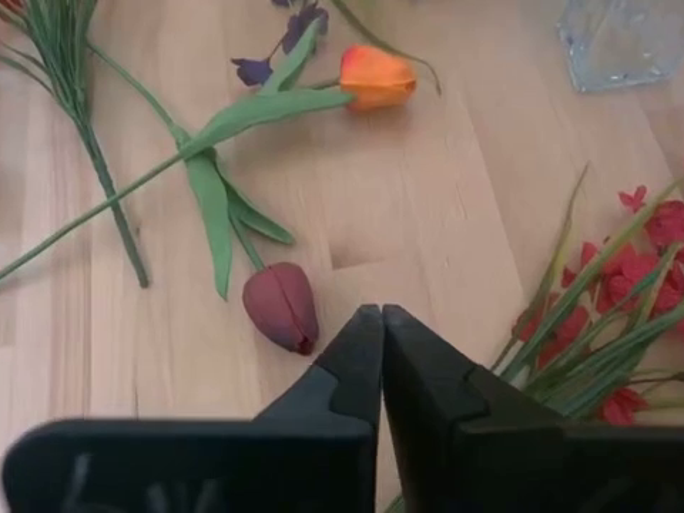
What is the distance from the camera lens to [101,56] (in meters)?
0.307

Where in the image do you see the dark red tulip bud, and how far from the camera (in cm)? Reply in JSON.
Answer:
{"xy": [281, 305], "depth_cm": 20.8}

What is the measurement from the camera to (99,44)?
12.44 inches

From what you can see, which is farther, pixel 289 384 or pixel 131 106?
pixel 131 106

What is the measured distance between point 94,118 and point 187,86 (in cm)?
6.4

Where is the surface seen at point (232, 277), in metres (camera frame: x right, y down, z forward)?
(-0.059, 0.011, 0.251)

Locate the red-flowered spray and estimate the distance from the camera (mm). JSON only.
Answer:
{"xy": [656, 291], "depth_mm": 209}

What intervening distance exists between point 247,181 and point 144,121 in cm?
8.5

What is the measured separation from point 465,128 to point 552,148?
4.8 centimetres

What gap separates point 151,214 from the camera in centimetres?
26.9

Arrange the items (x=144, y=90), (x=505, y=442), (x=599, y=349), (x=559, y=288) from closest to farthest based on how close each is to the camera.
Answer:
(x=505, y=442), (x=599, y=349), (x=559, y=288), (x=144, y=90)

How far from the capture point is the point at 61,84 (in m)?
0.290

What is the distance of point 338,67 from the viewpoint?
11.34 inches

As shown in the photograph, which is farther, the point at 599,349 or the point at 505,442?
the point at 599,349

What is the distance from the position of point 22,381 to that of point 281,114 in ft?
0.660

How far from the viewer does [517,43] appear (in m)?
0.280

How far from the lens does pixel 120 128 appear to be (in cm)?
29.1

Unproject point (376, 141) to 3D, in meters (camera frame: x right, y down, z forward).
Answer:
(0.020, -0.067, 0.268)

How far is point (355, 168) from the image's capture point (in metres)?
0.264
